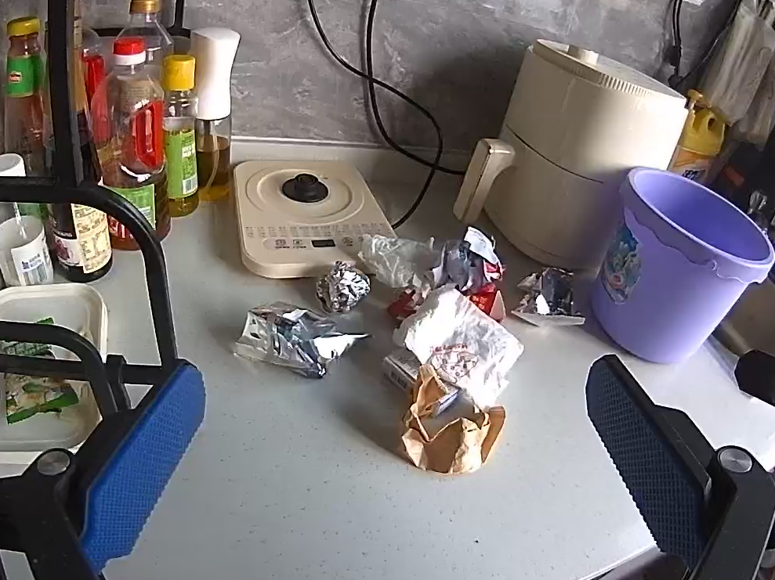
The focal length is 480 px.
Query: The white tray at (50, 434) stays where it is. Does the purple bucket at (676, 267) need to be moved left or right to reach it?
Result: Left.
Query: If someone dragged the white tray at (50, 434) to the foil wrapper at (292, 335), would that drag bring the object closer to the camera or farther from it?
Result: Farther.
Query: compared to the white wrapper at (461, 345), is the white tray at (50, 434) farther from or closer to the camera?
Result: Closer.
Query: In this photo, which way must the purple bucket at (676, 267) travel vertically to reach the white tray at (50, 434): up or down?
Result: Down.
Query: What horizontal direction, left or right, takes the foil wrapper at (292, 335) to the purple bucket at (676, 267) in this picture?
Result: Right.
Query: The foil ball at (343, 286) is staying where it is; to get the white tray at (50, 434) there, must it go farther from the camera or closer to it?
Result: Farther.
Query: The foil wrapper at (292, 335) stays put; if you carried the white wrapper at (461, 345) there, would you move it right or left across the image?
Result: Left.
Query: For the white tray at (50, 434), the stationary target, which direction must the foil ball at (343, 286) be moved horizontally in the image?
Result: Left.
